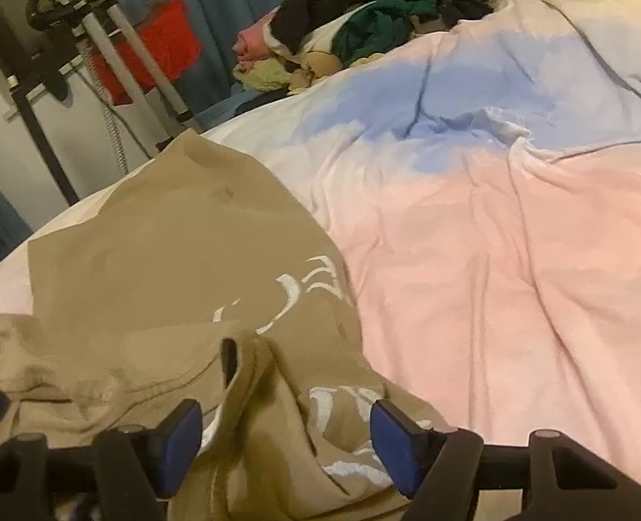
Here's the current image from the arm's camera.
- Roughly how much farther back than pixel (560, 117) is pixel (327, 39)? Measure in inches. Answer in JSON.
- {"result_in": 29.2}
- If I drew a straight line from pixel (418, 20) to the metal stand seen at (111, 54), how long would it be? Measure in inches. Answer in JSON.
- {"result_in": 30.3}
- Which one is less deep in the scene, the metal stand seen at (111, 54) or pixel (585, 395)? Answer in JSON.
- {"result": "pixel (585, 395)"}
- What's the distance to pixel (418, 20) from the camera position? Measure in inches. Answer in JSON.
- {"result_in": 43.1}
- Please give distance of pixel (560, 117) from pixel (585, 395). Measure in inches. Answer in JSON.
- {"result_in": 10.3}
- Could you estimate how far pixel (482, 29) is from the camera? Measure in inches. Answer in JSON.
- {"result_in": 20.3}
